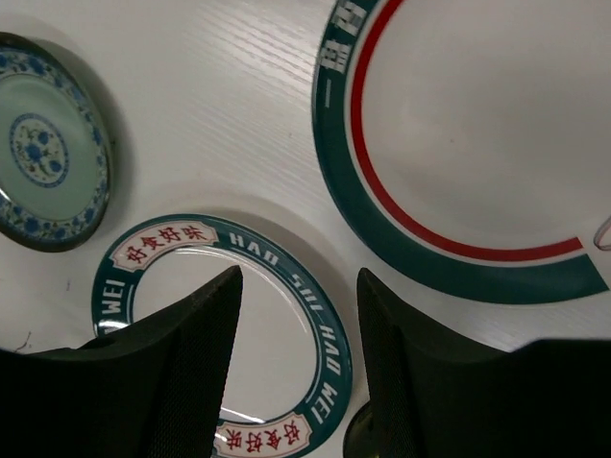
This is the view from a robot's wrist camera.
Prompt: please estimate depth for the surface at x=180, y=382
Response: roughly 8.3 cm

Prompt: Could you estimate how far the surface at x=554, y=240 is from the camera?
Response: roughly 19.5 cm

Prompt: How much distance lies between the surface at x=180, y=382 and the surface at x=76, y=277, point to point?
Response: roughly 27.6 cm

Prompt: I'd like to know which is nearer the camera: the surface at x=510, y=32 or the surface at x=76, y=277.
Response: the surface at x=510, y=32

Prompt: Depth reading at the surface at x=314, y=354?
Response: roughly 25.5 cm

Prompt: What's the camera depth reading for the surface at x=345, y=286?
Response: roughly 24.0 cm

